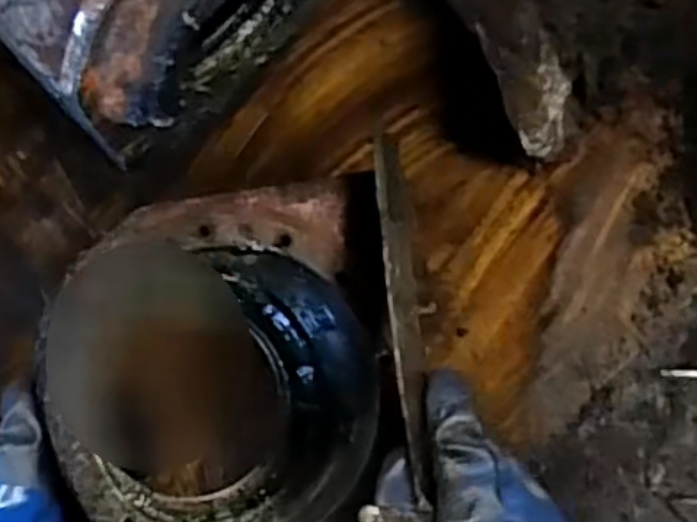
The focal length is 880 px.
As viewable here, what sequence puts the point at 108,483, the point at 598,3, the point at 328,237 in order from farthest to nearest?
the point at 598,3, the point at 328,237, the point at 108,483

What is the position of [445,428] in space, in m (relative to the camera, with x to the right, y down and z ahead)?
(0.049, 0.088, 0.459)

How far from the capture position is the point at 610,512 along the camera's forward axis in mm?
611

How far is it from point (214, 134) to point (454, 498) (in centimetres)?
30.6

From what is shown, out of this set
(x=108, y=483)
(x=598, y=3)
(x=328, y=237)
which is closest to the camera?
(x=108, y=483)

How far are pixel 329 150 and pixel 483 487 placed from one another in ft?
0.895

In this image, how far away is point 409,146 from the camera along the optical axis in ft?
2.037

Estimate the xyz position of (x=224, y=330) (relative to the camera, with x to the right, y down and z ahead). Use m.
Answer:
(-0.087, 0.049, 0.604)

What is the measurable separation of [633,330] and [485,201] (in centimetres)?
13.1

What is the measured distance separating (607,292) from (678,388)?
0.265 ft

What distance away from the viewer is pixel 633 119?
635 mm

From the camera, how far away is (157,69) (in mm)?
440

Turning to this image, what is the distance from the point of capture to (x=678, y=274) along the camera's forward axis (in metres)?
0.624

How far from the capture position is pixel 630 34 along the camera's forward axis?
0.596 m

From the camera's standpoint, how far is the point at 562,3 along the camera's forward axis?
58.5 centimetres

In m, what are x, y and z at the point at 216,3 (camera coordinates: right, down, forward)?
(-0.083, -0.154, 0.552)

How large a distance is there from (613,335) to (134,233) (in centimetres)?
33.0

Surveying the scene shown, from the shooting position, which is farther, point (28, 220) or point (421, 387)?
point (28, 220)

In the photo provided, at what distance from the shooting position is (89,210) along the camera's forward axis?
606mm

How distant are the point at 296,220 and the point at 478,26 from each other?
0.554ft

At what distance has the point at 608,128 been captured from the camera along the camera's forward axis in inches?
24.79

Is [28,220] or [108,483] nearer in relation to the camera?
[108,483]

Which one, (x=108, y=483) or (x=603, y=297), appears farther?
(x=603, y=297)
